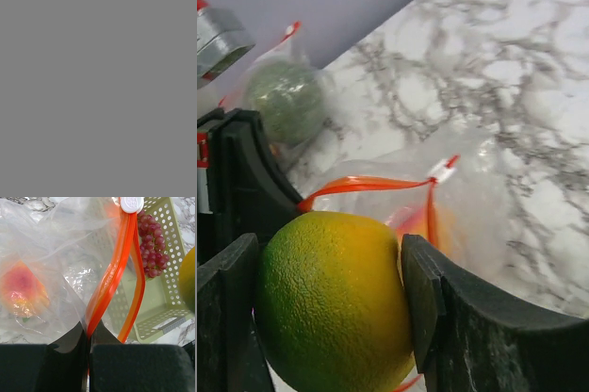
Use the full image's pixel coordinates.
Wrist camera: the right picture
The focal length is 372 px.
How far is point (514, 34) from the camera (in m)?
0.514
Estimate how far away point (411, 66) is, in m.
0.572
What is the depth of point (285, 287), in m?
0.117
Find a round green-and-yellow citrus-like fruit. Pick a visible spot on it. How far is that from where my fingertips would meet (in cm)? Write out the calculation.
Where the fingertips would meet: at (332, 240), depth ≈ 14.9 cm
Round green-and-yellow citrus-like fruit: at (334, 343), depth ≈ 11.0 cm
Forward = object depth - fingertip depth = 11.0 - 14.9 = -3.9 cm
Right of the fingertips ≈ 0.2 cm
Down from the fingertips ≈ 2.6 cm
Straight-line distance = sqrt(forward^2 + right^2 + down^2) = sqrt((-3.9)^2 + 0.2^2 + 2.6^2) = 4.7 cm
